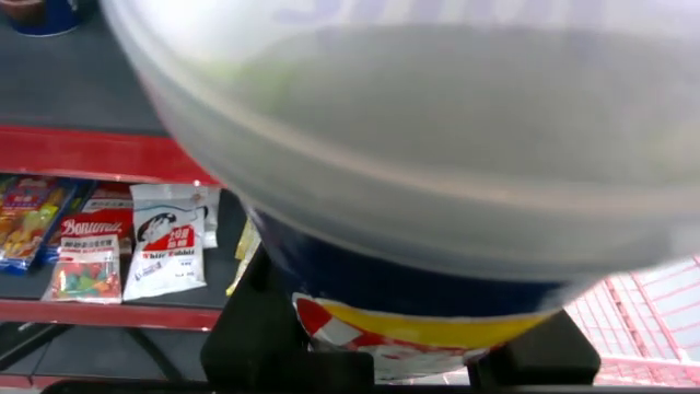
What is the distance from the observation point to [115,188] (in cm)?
72.7

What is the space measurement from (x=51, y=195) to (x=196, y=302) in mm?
366

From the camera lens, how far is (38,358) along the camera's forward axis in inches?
35.59

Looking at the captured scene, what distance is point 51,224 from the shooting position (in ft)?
2.163

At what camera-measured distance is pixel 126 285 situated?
24.56 inches

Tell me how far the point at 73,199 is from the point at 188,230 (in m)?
0.253

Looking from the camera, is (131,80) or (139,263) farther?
(139,263)

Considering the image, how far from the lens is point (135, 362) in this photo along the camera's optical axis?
35.76 inches

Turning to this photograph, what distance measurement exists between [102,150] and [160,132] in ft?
0.171

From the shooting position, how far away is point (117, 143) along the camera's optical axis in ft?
0.965

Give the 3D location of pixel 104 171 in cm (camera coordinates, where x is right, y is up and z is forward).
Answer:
(-20.5, 2.2, 30.3)

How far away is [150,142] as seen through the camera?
0.294 metres

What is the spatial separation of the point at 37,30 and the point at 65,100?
0.123 meters

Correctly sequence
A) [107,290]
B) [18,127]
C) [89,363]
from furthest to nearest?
1. [89,363]
2. [107,290]
3. [18,127]

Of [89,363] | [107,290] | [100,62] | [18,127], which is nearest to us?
[18,127]

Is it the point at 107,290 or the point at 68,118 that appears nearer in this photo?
the point at 68,118

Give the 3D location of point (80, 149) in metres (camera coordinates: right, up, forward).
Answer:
(-0.220, 0.039, 0.296)

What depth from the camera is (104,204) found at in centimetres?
68.8

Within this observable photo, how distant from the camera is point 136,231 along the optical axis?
0.648m

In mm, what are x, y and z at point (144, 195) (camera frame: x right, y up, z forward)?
(-383, 3, 681)

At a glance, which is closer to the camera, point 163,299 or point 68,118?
point 68,118

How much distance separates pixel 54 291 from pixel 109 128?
0.490 metres

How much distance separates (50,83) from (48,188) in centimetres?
49.6
